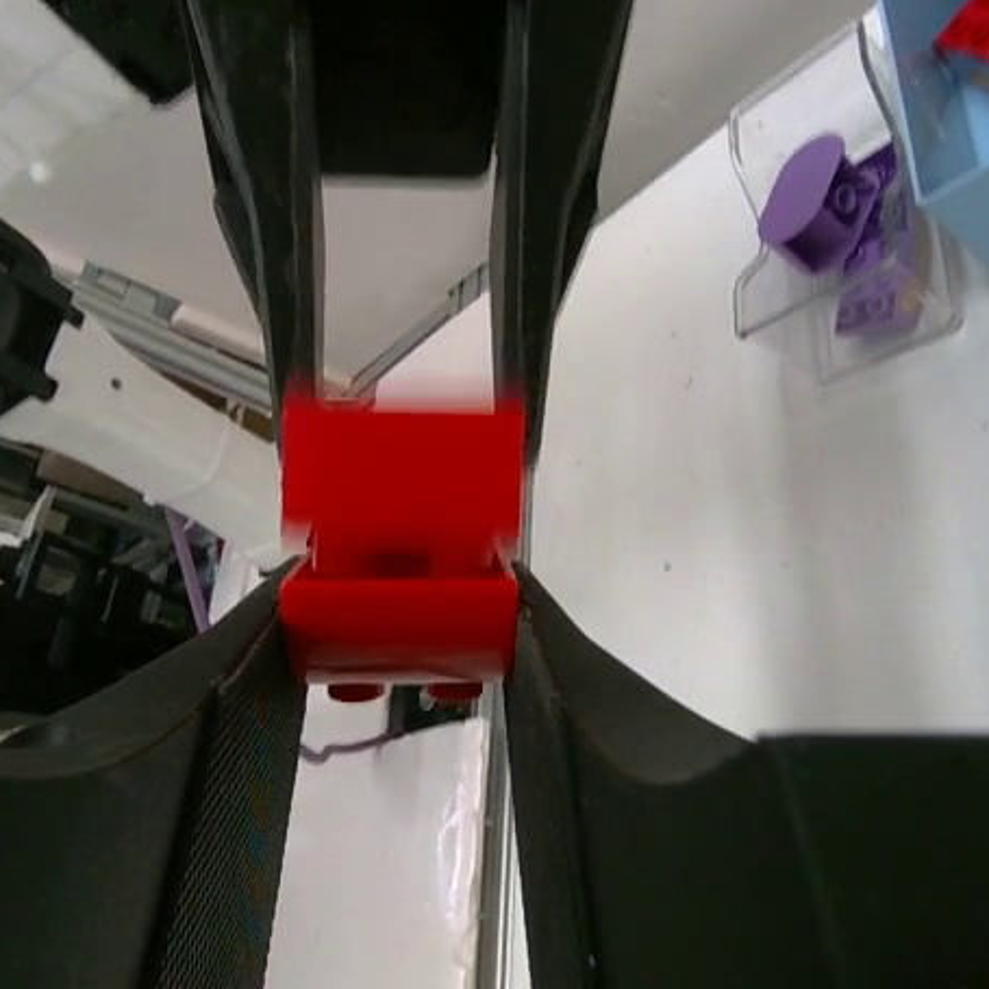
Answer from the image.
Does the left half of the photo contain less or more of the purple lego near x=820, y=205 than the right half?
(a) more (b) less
(b)
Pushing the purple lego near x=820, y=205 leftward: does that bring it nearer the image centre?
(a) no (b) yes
(b)
